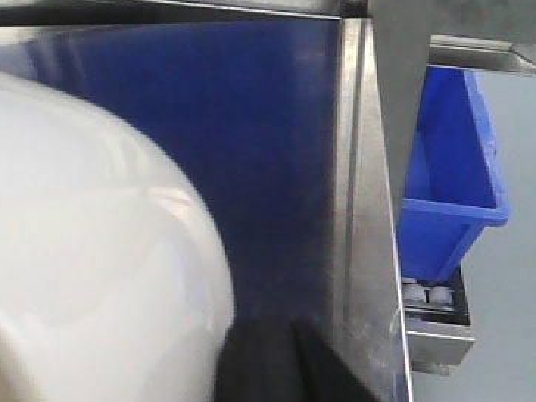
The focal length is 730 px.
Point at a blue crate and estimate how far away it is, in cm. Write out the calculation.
Position in the image: (441, 175)
Opposite edges: (443, 280), (478, 88)
Apparent size = sqrt((478 - 443)^2 + (280 - 88)^2) = 195 px
Actual size: about 29.9 cm
Depth = focal length * actual size / apparent size = 730 * 29.9 / 195 = 111.9 cm
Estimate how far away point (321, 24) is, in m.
0.50
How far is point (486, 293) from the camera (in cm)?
118.1
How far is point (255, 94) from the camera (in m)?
0.45
